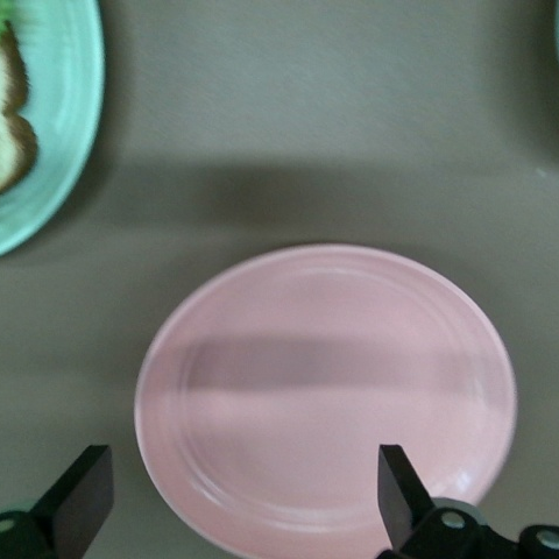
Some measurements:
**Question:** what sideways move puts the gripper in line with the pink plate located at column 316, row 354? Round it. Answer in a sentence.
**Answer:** The off-center distance of the pink plate located at column 316, row 354 from the gripper centerline is 0.03m to the right.

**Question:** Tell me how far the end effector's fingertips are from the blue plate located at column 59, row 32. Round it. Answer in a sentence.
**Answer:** The gap between the jaw tips and the blue plate located at column 59, row 32 is about 0.19m.

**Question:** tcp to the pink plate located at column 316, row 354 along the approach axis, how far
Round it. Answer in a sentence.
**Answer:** Ignoring sideways offset, the pink plate located at column 316, row 354 is ahead of the fingertips along the approach axis by 0.09m.

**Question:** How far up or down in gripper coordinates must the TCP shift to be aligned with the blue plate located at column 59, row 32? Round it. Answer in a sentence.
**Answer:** The gripper's vertical error to the blue plate located at column 59, row 32, expressed in its own frame, is 0.17m up.

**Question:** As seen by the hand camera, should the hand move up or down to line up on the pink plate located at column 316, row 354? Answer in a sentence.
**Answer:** In image space, the end effector points at the pink plate located at column 316, row 354 after moving up.

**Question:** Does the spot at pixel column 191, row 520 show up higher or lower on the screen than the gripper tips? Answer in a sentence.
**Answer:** In the shot, the spot at pixel column 191, row 520 appears lower than the gripper tips.

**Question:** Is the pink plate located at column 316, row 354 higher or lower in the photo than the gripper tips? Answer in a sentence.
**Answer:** The pink plate located at column 316, row 354 is higher in the photo.

